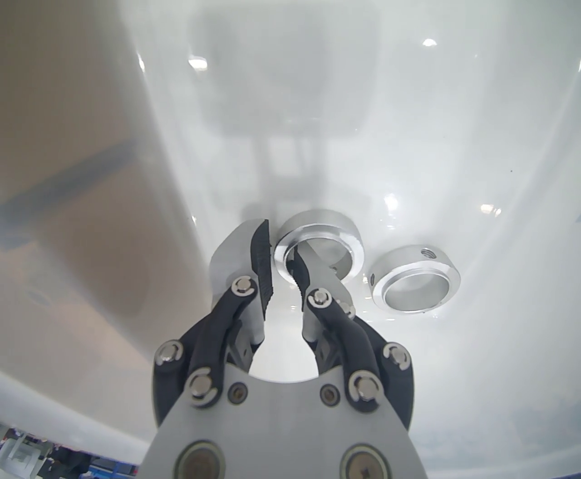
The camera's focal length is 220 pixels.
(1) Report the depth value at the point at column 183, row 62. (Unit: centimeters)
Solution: About 7.7 cm.
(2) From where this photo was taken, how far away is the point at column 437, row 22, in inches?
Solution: About 2.6 in.
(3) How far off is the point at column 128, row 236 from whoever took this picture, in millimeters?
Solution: About 85 mm.
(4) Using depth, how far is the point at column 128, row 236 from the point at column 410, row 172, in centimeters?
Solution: About 12.5 cm.
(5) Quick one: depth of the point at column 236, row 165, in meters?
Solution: About 0.100 m.
